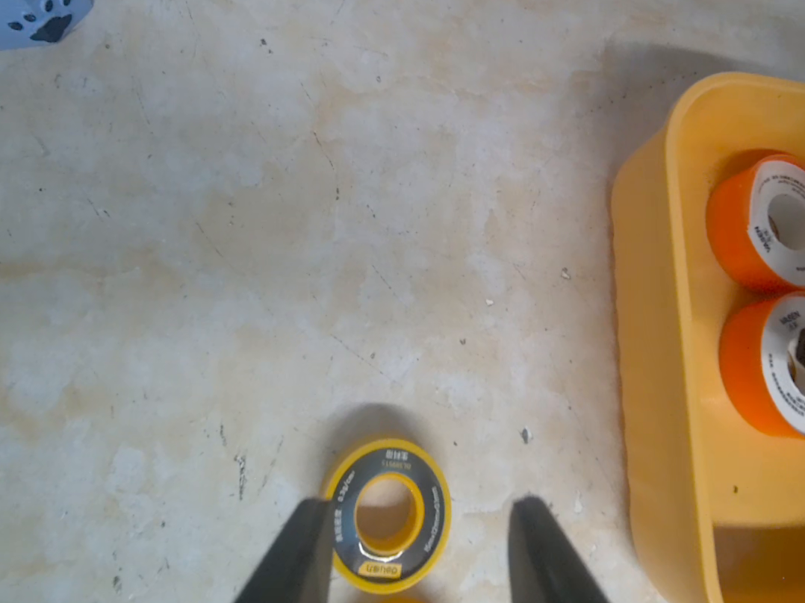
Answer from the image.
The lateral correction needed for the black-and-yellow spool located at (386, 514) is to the left.
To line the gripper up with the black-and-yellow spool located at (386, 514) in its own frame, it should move 0.02 m left and 0.11 m down.
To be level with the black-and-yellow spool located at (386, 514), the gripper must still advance 0.08 m.
